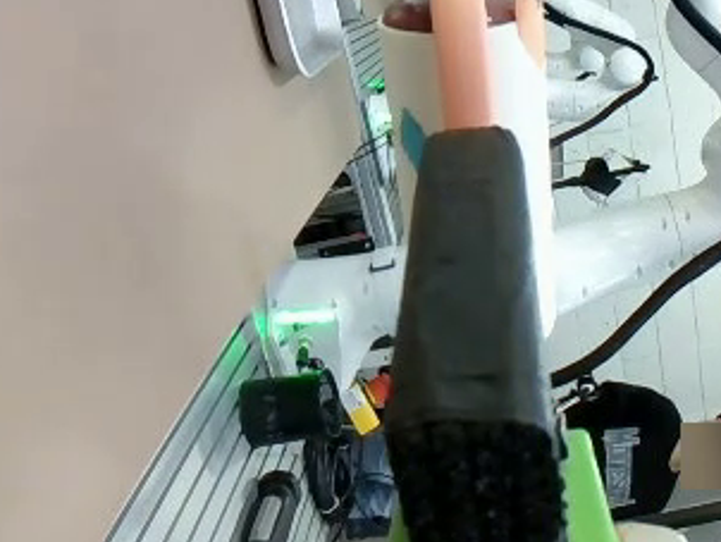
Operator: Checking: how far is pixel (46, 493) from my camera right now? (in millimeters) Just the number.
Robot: 352
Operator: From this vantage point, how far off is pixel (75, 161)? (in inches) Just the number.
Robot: 16.8
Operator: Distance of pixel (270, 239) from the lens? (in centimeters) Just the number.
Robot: 74.3
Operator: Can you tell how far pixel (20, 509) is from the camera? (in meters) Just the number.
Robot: 0.329
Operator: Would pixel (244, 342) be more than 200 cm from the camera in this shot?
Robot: no
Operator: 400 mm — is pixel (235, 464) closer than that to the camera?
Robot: no
